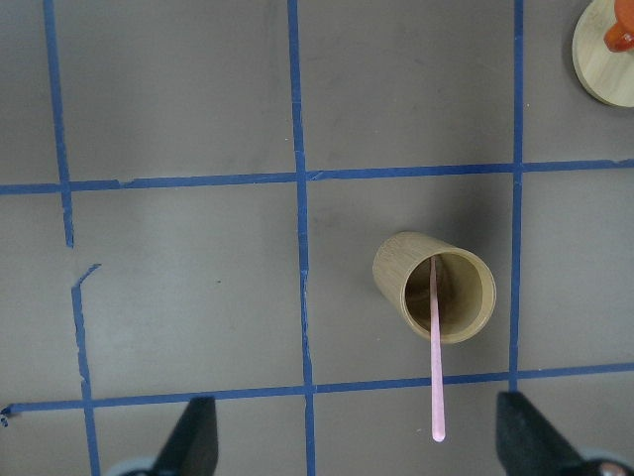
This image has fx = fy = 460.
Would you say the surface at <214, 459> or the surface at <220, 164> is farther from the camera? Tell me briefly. The surface at <220, 164> is farther.
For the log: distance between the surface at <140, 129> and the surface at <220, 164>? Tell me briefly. Estimated: 8.8 cm.
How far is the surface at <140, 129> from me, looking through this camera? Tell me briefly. I'd say 47.3 cm.
